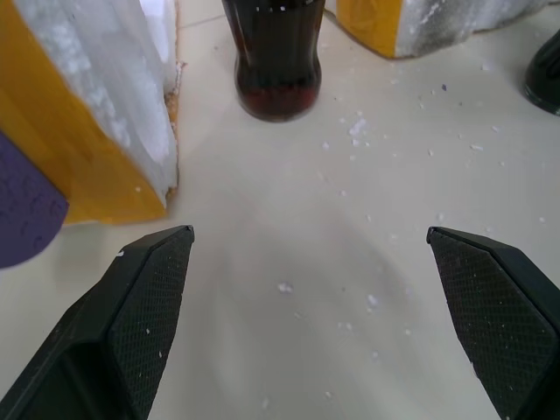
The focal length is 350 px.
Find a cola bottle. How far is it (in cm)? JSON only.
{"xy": [271, 87], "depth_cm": 21.0}
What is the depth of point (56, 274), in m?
0.171
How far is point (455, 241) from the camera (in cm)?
8.9
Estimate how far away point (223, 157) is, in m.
0.212
